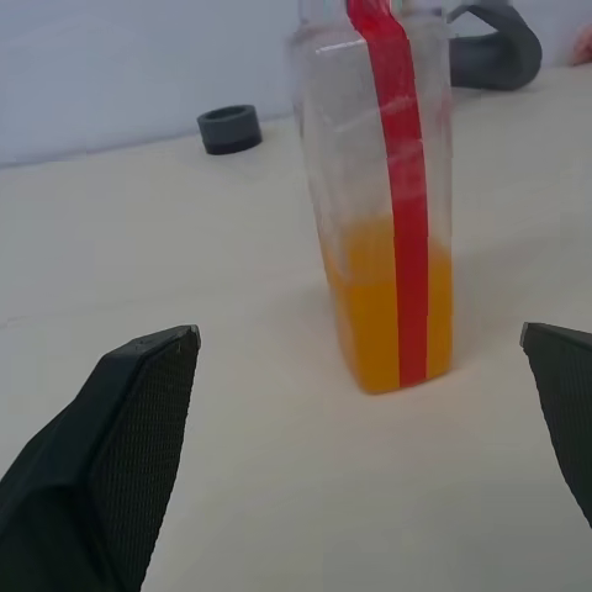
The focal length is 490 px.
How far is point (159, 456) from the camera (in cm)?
7.9
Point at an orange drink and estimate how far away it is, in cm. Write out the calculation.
Location: (365, 308)
Edges: (312, 199), (450, 193)
Apparent size = sqrt((450 - 312)^2 + (199 - 193)^2) = 138 px
Actual size ≈ 4.8 cm
Distance from the camera = focal length * actual size / apparent size = 490 * 4.8 / 138 = 17.0 cm
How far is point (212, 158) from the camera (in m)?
0.56
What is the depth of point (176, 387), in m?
0.09
